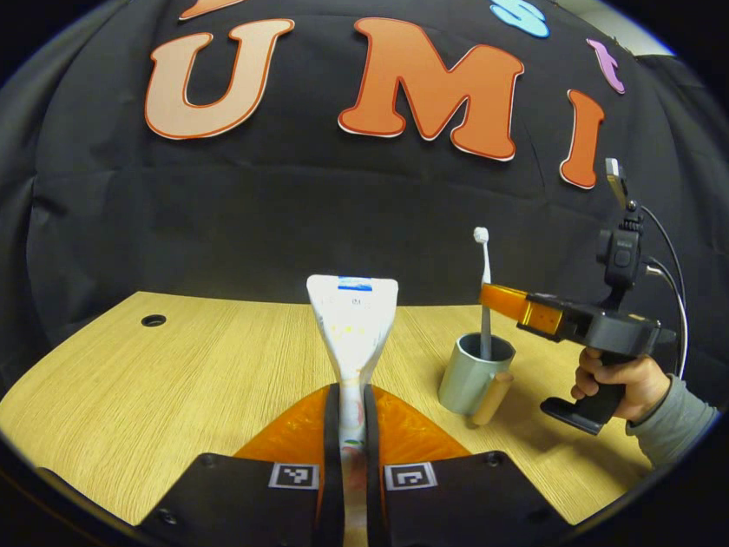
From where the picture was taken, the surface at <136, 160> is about 42.2 cm away.
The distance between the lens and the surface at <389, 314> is 14.2 cm.
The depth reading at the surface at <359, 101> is 44.8 cm.
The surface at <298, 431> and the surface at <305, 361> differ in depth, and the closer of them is the surface at <298, 431>.
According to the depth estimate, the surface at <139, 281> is 58.6 cm from the camera.
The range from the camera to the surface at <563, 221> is 68.0 cm.
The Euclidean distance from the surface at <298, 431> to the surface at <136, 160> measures 69.6 cm.
